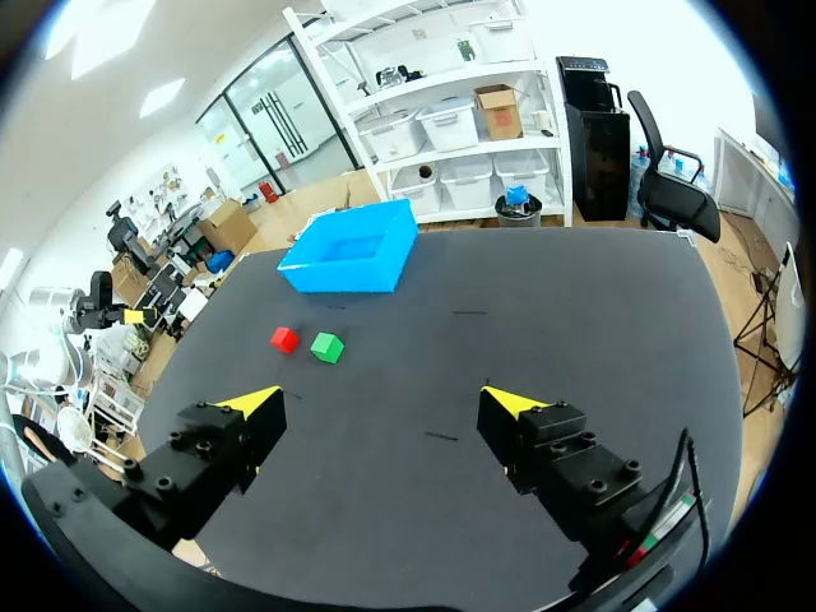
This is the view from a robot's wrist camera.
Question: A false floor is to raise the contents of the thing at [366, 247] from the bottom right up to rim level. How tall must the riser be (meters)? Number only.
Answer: 0.070

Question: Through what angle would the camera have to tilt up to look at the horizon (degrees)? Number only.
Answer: 45

